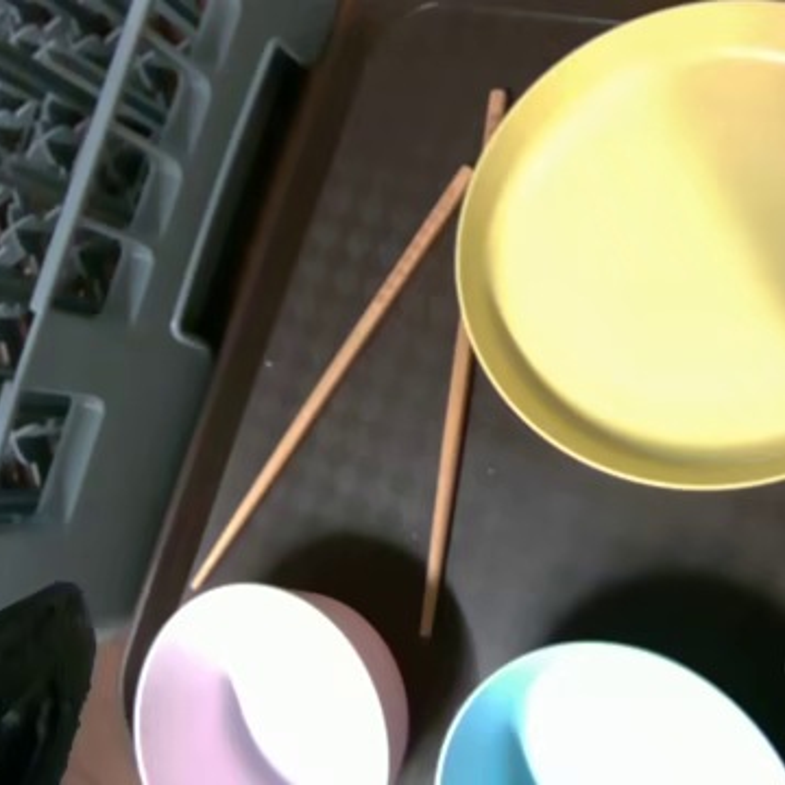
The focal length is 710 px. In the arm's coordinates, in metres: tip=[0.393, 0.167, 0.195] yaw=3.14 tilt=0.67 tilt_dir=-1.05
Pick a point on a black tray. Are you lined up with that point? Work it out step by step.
Black tray: at (592, 557)
Spot straight below the gripper: (621, 544)
Offset right in the image ≈ -0.011 m
Offset up in the image ≈ -0.005 m
Image right, in the arm's axes = (cos(yaw), sin(yaw)) = (cos(3.14), sin(3.14)) = (-1.000, 0.002)
Image up, in the arm's axes = (-sin(yaw), cos(yaw)) = (-0.002, -1.000)
Move = offset right * image right + offset up * image up = -0.011 * (-1.000, 0.002) + (-0.005) * (-0.002, -1.000) = (0.011, 0.005) m
Target = tip + move = (0.393, 0.167) + (0.011, 0.005) = (0.404, 0.172) m
Length of the move = sqrt(0.011^2 + 0.005^2) = 0.012 m
Lined up (within 0.02 m)? 0.012 < 0.02, so yes
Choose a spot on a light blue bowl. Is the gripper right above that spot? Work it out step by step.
Light blue bowl: at (592, 711)
Spot straight below the gripper: (621, 544)
Offset right in the image ≈ -0.013 m
Offset up in the image ≈ -0.063 m
Image right, in the arm's axes = (cos(yaw), sin(yaw)) = (cos(3.14), sin(3.14)) = (-1.000, 0.002)
Image up, in the arm's axes = (-sin(yaw), cos(yaw)) = (-0.002, -1.000)
Move = offset right * image right + offset up * image up = -0.013 * (-1.000, 0.002) + (-0.063) * (-0.002, -1.000) = (0.013, 0.063) m
Target = tip + move = (0.393, 0.167) + (0.013, 0.063) = (0.406, 0.230) m
Length of the move = sqrt(0.013^2 + 0.063^2) = 0.064 m
Lined up (within 0.02 m)? 0.064 >= 0.02, so no
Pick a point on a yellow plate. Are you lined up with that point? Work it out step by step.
Yellow plate: at (727, 230)
Spot straight below the gripper: (621, 544)
Offset right in the image ≈ 0.045 m
Offset up in the image ≈ 0.121 m
Image right, in the arm's axes = (cos(yaw), sin(yaw)) = (cos(3.14), sin(3.14)) = (-1.000, 0.002)
Image up, in the arm's axes = (-sin(yaw), cos(yaw)) = (-0.002, -1.000)
Move = offset right * image right + offset up * image up = 0.045 * (-1.000, 0.002) + 0.121 * (-0.002, -1.000) = (-0.045, -0.121) m
Target = tip + move = (0.393, 0.167) + (-0.045, -0.121) = (0.348, 0.046) m
Length of the move = sqrt((-0.045)^2 + (-0.121)^2) = 0.129 m
Lined up (within 0.02 m)? 0.129 >= 0.02, so no
